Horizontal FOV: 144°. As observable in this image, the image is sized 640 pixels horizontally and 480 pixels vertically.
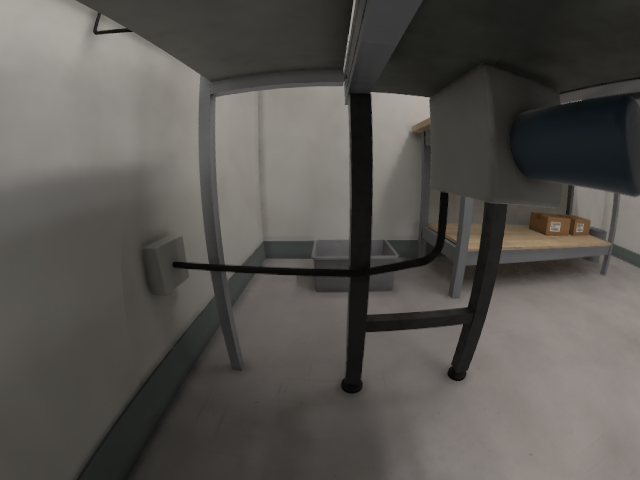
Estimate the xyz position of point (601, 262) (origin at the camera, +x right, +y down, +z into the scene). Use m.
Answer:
(2.448, 0.196, 1.213)

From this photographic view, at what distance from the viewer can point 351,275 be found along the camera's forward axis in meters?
0.50

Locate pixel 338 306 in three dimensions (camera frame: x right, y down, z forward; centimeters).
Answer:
(7.8, 28.1, 104.8)

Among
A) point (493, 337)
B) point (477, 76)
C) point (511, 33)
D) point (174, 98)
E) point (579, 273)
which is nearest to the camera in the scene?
point (511, 33)

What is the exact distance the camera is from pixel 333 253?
1.41 m

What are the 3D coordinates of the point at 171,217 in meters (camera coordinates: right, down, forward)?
(-0.409, -0.062, 0.615)

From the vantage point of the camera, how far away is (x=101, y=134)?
0.33 metres

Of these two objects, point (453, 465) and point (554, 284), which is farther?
point (554, 284)

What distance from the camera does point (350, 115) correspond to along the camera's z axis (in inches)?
16.66

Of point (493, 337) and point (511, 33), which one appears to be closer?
point (511, 33)

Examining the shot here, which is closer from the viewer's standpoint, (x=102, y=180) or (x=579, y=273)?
(x=102, y=180)

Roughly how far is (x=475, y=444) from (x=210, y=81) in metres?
1.02

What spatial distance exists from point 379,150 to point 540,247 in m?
1.09

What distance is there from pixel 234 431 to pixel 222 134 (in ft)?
3.35

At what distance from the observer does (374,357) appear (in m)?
0.72

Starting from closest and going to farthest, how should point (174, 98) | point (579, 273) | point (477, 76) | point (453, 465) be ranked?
point (477, 76), point (453, 465), point (174, 98), point (579, 273)

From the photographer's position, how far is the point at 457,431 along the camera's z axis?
0.41 meters

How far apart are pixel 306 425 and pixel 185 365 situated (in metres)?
0.39

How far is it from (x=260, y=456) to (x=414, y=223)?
150.0 centimetres

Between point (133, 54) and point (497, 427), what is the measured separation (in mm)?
1220

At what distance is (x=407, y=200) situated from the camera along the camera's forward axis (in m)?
1.53

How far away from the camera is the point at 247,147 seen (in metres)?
1.26

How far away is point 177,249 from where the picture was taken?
572 millimetres
